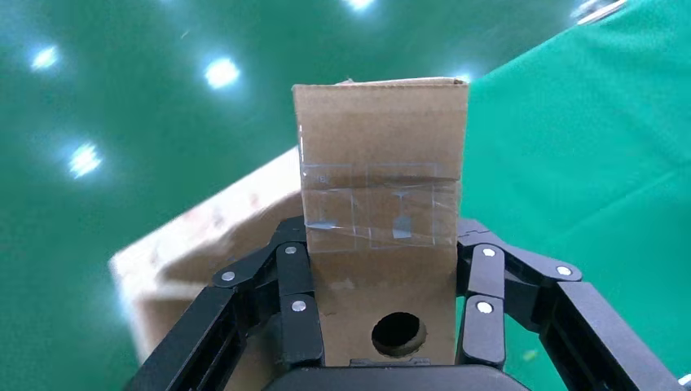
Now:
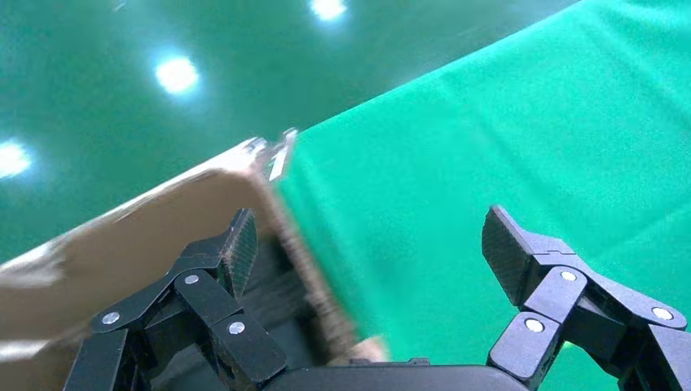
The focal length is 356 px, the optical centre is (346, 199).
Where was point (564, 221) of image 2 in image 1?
[556, 187]
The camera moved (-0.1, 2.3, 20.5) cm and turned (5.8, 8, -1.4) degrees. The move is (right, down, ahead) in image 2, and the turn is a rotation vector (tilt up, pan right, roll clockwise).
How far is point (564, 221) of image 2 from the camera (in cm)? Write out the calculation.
Same point in image 1: (556, 187)
Lens distortion: small
With the camera's turn undone = (556, 187) rotated by (-5.8, -8, 1.4) degrees = (494, 227)
Shift in x = 494 - 564 = -70 px
Pixels from centre = 494 - 346 = 148 px
Depth = (focal length * move right - pixels from centre * move ahead) / shift = (356 * (-0.1) - 148 * 20.5) / (-70) = (-35.6 - 3034) / (-70) = -3069.6 / (-70) = 43.9 cm
